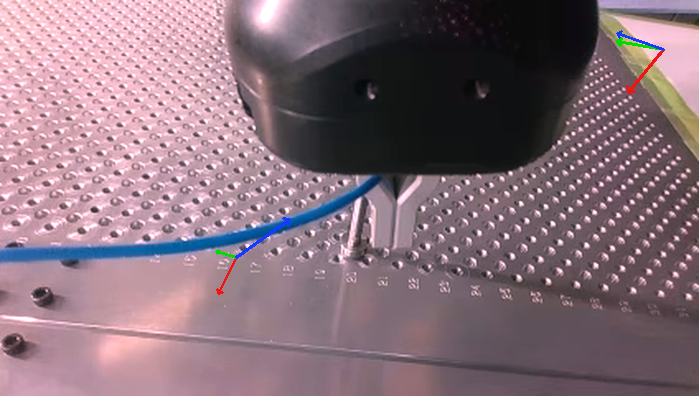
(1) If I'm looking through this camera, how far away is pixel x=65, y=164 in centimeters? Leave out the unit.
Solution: 35.9
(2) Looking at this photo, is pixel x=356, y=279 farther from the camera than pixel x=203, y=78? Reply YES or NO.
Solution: NO
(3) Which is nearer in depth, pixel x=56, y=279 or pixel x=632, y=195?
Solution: pixel x=56, y=279
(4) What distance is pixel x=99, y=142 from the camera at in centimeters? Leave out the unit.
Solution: 38.2
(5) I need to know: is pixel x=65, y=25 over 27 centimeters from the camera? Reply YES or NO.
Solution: YES
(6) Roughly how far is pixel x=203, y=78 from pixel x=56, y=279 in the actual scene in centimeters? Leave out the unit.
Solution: 25.5
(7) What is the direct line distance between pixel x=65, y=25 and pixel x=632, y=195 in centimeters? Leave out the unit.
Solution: 57.0
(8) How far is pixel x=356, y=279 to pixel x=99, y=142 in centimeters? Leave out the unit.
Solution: 22.7
